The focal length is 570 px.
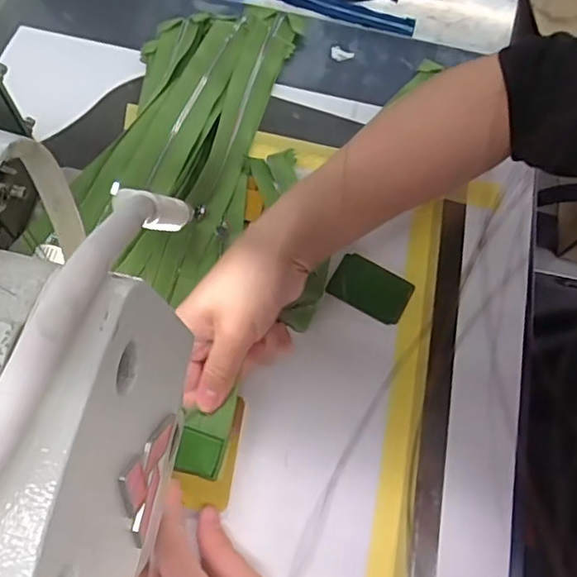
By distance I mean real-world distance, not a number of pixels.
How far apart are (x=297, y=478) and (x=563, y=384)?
0.874 feet

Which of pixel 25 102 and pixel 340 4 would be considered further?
pixel 340 4

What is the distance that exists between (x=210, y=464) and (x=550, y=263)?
0.578 m

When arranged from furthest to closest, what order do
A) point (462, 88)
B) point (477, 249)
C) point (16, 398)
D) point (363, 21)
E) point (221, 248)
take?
point (363, 21), point (477, 249), point (221, 248), point (462, 88), point (16, 398)

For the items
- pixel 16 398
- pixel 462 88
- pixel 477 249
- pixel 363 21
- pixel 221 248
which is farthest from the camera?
pixel 363 21

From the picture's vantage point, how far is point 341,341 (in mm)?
395

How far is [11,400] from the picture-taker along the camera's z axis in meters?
0.105

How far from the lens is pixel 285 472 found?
376 mm

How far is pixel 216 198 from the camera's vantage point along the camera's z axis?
41.2cm

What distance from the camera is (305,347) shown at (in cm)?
39.1

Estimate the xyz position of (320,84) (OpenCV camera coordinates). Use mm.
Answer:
(26, -169, 472)

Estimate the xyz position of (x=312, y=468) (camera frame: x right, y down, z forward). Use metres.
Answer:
(0.016, 0.120, 0.380)

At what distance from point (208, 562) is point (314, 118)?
1.082ft

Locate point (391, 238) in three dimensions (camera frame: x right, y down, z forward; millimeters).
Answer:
(76, -37, 422)

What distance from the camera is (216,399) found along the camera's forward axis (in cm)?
33.4

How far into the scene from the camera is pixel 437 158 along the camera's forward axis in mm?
366

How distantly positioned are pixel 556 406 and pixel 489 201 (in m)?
0.195

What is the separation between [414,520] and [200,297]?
0.201 metres

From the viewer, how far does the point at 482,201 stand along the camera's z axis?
1.450ft

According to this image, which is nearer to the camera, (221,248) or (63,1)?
(221,248)

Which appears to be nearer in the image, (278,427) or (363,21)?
(278,427)

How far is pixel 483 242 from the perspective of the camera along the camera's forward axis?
0.446 m

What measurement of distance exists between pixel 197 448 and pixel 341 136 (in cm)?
26.8
